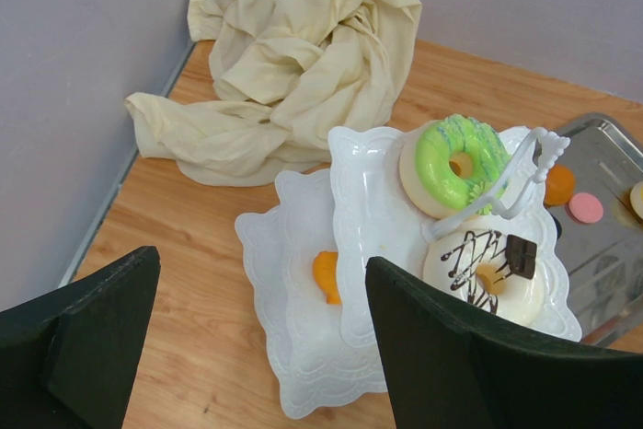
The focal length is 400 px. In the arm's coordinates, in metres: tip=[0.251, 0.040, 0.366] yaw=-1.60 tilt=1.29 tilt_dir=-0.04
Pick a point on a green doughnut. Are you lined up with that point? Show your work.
Green doughnut: at (455, 136)
Going straight down, the gripper lands at: (254, 347)
Gap right in the picture ≈ 0.120 m
Gap up in the picture ≈ 0.102 m
Picture right, in the arm's axes = (cos(yaw), sin(yaw)) = (cos(-1.60), sin(-1.60)) = (-0.029, -1.000)
Picture up, in the arm's axes = (-sin(yaw), cos(yaw)) = (1.000, -0.029)
Move = gap right × picture right + gap up × picture up = 0.120 × (-0.029, -1.000) + 0.102 × (1.000, -0.029) = (0.099, -0.123) m
Goal = tip + move = (0.251, 0.040) + (0.099, -0.123) = (0.350, -0.083) m
Length of the move = √(0.099² + (-0.123)²) = 0.158 m
Lined up (within 0.02 m)? 0.158 ≥ 0.02, so no
